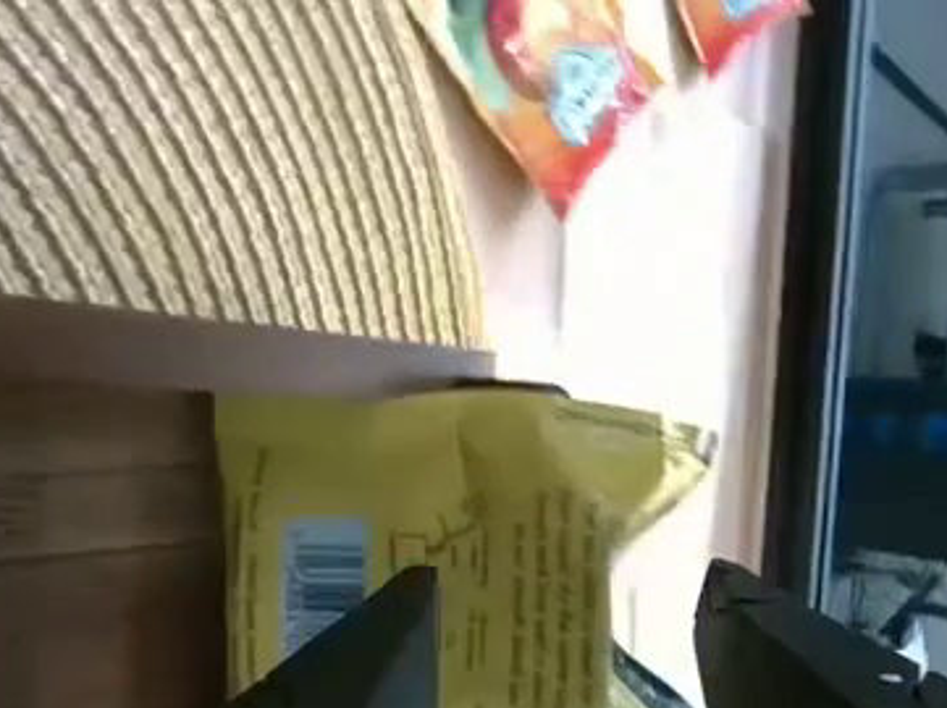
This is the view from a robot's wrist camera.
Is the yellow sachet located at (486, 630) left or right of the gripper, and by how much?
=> 13 millimetres to the left.
